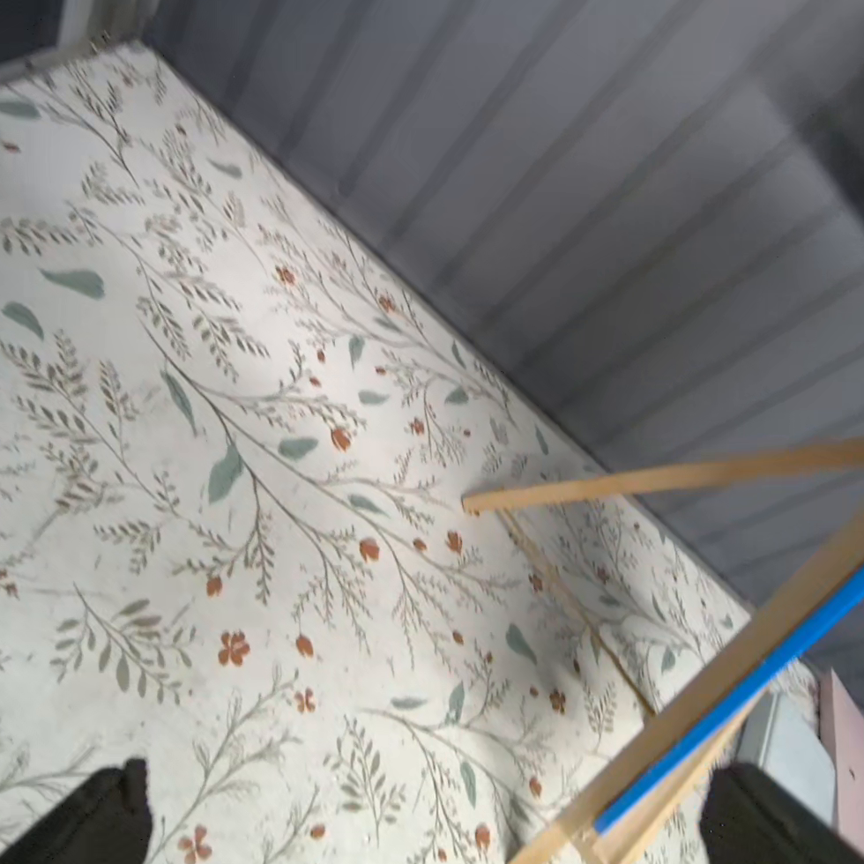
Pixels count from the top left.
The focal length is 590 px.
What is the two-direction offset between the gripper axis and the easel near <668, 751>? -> In the gripper's own frame, pointing the fingers straight at the easel near <668, 751> calls for a shift of 10.1 cm to the right and 11.8 cm down.
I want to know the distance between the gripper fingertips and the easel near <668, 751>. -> Measured at the fingertips, my distance to the easel near <668, 751> is 18.5 cm.
